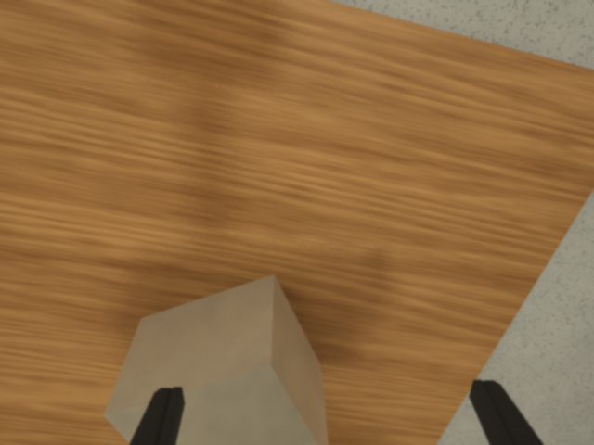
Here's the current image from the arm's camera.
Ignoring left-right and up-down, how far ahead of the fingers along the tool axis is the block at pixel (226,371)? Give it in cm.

4.1 cm forward.

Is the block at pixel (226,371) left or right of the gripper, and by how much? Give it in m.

Around 0.033 m left.

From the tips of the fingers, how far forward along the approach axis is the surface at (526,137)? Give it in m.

0.091 m ahead.

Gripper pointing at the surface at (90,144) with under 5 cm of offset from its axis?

no

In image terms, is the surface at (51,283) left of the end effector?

yes

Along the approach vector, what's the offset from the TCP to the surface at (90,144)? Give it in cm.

The surface at (90,144) is 9.1 cm ahead.

